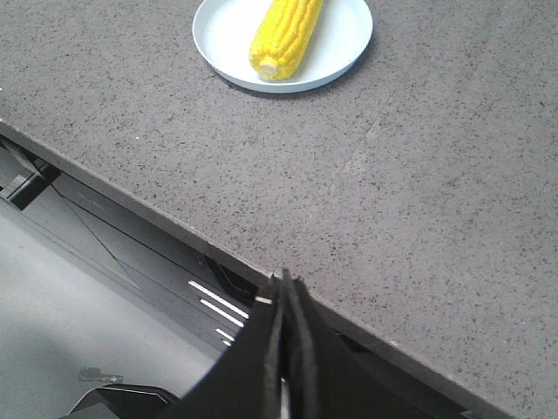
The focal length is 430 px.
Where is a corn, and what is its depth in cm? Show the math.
Location: (277, 47)
Endpoints: (260, 25), (307, 44)
Apparent size = sqrt((307 - 260)**2 + (44 - 25)**2) = 51 px
Actual size ~ 4.7 cm
Depth = focal length * actual size / apparent size = 430 * 4.7 / 51 = 39.6 cm
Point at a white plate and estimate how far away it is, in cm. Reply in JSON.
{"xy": [225, 25], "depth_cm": 46.8}
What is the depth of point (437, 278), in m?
0.314
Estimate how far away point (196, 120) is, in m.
0.403
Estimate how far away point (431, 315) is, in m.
0.301
